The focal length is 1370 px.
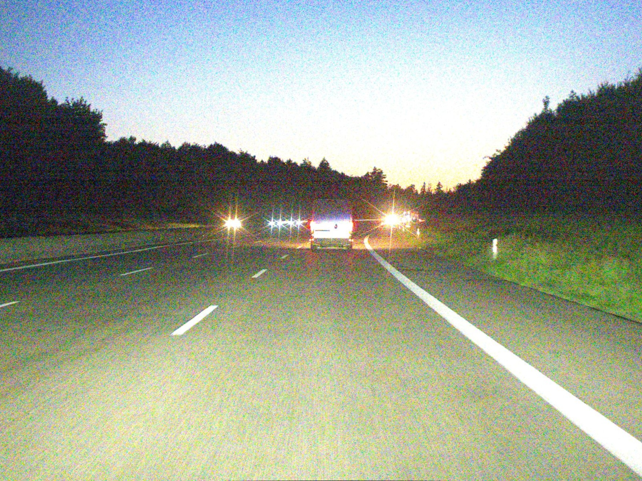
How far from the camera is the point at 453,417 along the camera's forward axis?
10.6m

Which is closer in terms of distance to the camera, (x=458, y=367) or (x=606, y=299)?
(x=458, y=367)

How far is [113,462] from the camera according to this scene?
848cm

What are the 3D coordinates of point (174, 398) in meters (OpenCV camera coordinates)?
(-1.22, 1.30, 11.42)

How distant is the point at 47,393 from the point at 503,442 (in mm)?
4226

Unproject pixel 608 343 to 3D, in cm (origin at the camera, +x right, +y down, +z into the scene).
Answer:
(360, 128, 1722)

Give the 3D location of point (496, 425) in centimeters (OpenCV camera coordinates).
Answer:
(130, 136, 1020)

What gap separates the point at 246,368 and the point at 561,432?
4543 mm

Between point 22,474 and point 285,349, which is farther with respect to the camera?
point 285,349

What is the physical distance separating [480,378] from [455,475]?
5227 millimetres

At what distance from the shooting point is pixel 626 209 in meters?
48.2

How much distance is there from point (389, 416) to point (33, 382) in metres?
3.59

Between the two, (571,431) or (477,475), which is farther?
(571,431)

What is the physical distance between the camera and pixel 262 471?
820cm

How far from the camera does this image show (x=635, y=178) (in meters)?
57.2

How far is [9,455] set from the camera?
8591mm

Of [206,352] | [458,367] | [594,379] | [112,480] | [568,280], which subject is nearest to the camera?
[112,480]

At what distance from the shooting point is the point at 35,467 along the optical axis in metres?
8.17

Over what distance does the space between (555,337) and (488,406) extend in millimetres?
6826

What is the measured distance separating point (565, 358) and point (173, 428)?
6.59 metres

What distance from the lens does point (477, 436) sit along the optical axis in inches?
380

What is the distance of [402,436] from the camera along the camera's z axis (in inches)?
378

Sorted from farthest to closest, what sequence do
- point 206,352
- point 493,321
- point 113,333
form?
1. point 493,321
2. point 113,333
3. point 206,352
